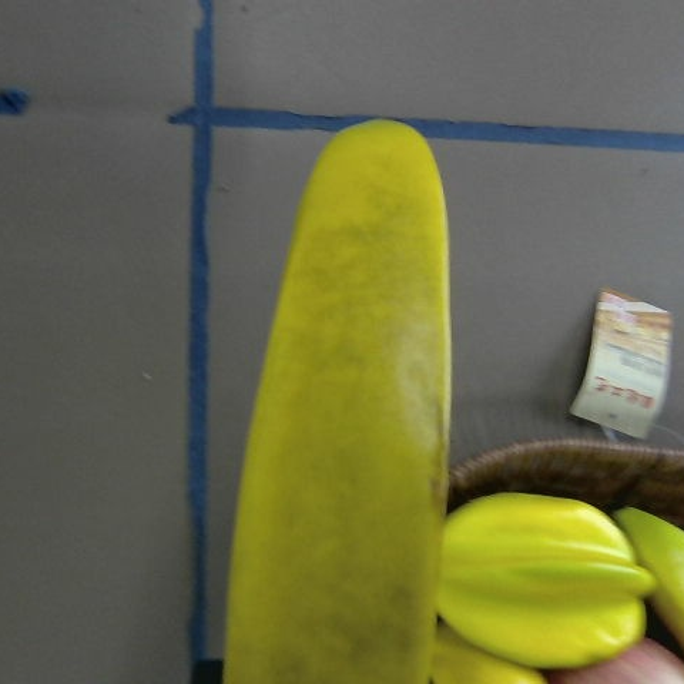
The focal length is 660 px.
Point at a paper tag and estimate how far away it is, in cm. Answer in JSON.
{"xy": [623, 391], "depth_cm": 34.4}
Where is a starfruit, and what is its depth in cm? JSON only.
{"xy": [545, 584], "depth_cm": 27.2}
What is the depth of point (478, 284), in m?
0.351
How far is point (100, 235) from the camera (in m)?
0.334
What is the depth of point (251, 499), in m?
0.132
